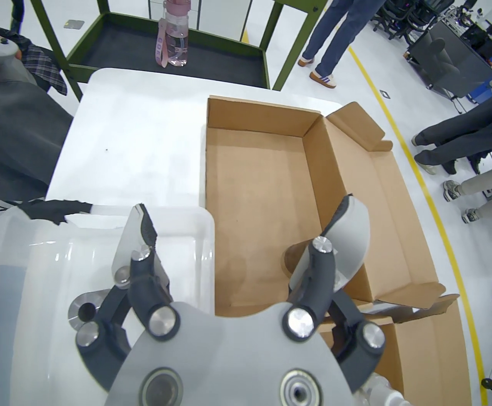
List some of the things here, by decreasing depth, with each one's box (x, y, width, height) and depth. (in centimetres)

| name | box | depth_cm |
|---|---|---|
| black office chair | [371, 0, 45, 40] | 250.6 |
| green metal cart | [31, 0, 296, 100] | 64.4 |
| clear plastic bottle | [165, 0, 26, 67] | 53.2 |
| open cardboard box | [206, 96, 239, 220] | 34.1 |
| brown cylindrical object | [284, 239, 28, 35] | 26.8 |

